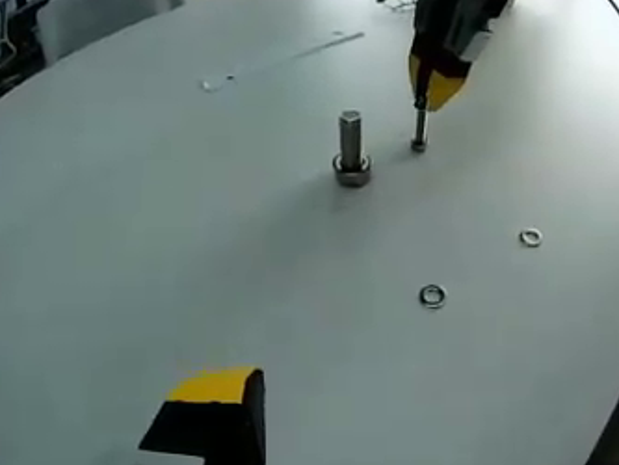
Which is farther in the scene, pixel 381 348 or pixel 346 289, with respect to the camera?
pixel 346 289

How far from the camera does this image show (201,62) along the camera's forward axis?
59.7cm

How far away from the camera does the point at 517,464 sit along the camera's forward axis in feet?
0.577

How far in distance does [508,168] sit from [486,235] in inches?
3.87

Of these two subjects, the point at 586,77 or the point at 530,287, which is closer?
the point at 530,287

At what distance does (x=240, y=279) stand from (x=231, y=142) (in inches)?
7.25

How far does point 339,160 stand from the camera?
349mm

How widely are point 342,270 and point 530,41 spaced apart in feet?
2.015

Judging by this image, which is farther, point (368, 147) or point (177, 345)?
point (368, 147)

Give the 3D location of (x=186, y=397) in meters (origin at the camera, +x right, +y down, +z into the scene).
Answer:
(-0.038, 0.045, 0.102)

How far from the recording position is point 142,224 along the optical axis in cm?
35.1

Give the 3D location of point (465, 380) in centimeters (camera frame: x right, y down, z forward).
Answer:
(9.1, 9.4, 21.9)

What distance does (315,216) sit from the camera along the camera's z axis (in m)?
0.331

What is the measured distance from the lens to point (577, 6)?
2.704 feet

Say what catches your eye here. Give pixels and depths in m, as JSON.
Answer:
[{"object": "small bolt", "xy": [419, 136], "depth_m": 0.370}, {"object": "table", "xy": [192, 231], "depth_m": 0.337}, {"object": "large bolt", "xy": [352, 149], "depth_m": 0.329}]

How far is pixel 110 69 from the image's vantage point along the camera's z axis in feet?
2.136

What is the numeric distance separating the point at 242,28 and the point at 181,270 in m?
0.573

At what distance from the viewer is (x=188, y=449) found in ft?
0.263
